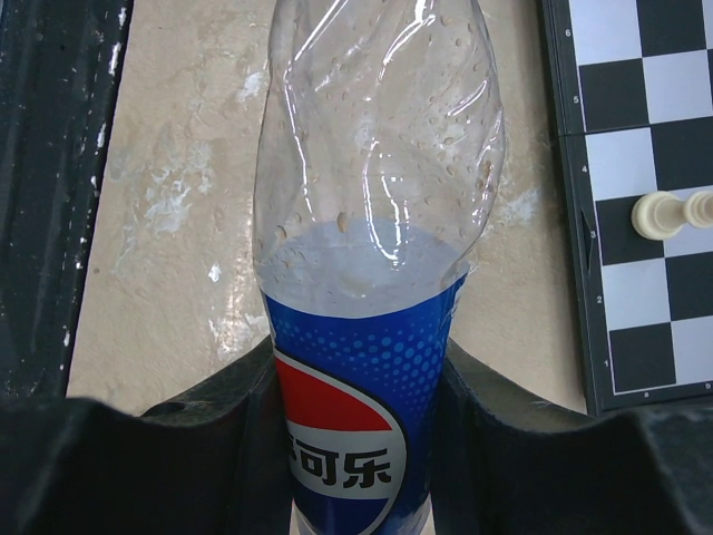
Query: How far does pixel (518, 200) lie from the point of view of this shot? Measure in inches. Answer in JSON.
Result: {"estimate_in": 9.9}
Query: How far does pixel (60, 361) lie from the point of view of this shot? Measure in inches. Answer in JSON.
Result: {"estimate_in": 9.6}
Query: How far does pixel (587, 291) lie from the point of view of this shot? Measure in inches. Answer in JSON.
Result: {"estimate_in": 9.3}
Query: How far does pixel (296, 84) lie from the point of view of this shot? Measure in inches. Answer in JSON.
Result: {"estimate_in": 3.3}
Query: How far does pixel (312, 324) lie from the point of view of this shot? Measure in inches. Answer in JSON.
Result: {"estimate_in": 3.4}
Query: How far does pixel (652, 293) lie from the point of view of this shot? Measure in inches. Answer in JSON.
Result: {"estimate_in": 9.3}
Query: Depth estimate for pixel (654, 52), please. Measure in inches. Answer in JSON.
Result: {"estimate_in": 9.1}
